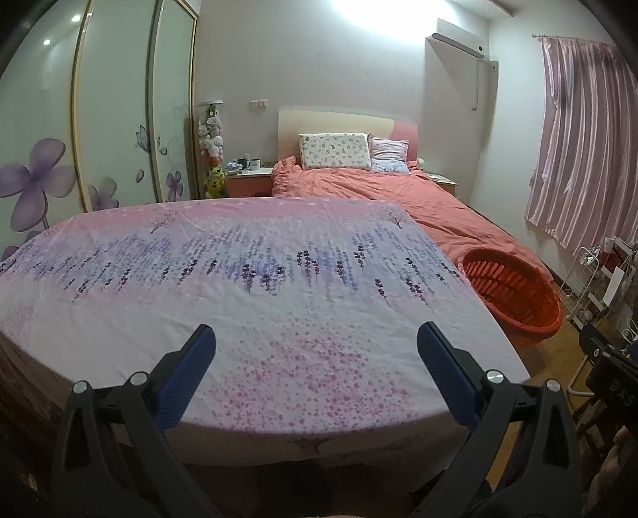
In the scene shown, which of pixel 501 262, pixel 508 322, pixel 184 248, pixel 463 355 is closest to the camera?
pixel 463 355

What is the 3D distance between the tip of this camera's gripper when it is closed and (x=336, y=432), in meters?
0.115

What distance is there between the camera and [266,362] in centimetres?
22.4

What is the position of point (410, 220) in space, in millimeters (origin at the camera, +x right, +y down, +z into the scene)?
(226, -96, 555)

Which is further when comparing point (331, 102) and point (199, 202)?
point (331, 102)

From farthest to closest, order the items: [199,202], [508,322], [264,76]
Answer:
[264,76], [199,202], [508,322]

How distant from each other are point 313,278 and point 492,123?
3.317 meters

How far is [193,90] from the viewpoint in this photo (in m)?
1.735

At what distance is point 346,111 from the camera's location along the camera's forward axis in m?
2.113

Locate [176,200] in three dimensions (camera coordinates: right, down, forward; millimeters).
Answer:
(-1207, -510, 1811)

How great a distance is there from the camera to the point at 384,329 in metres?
0.268

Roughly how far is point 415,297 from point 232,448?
0.289 m

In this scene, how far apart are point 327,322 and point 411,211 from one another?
127.0 centimetres

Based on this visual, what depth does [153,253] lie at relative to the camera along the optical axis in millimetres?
376

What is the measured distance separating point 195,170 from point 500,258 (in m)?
2.523

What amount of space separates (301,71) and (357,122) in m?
0.770

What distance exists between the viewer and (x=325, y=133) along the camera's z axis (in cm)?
213.0

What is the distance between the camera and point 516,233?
82.60 inches

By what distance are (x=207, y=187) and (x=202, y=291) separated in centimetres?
220.3

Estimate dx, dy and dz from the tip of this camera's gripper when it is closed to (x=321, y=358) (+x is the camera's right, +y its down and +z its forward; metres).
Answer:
(0.005, 0.064, 0.101)

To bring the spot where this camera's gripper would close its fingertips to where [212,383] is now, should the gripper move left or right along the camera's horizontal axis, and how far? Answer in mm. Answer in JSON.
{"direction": "left", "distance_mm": 98}

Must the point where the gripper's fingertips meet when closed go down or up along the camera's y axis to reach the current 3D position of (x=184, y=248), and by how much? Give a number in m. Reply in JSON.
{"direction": "up", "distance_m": 0.055}

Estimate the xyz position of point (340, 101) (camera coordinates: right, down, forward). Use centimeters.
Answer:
(23.0, -157.2, 205.4)

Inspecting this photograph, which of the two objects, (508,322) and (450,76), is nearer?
(508,322)

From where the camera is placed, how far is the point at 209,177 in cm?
210.3

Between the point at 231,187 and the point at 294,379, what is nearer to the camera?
the point at 294,379

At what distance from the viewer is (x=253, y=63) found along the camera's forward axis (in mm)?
1726
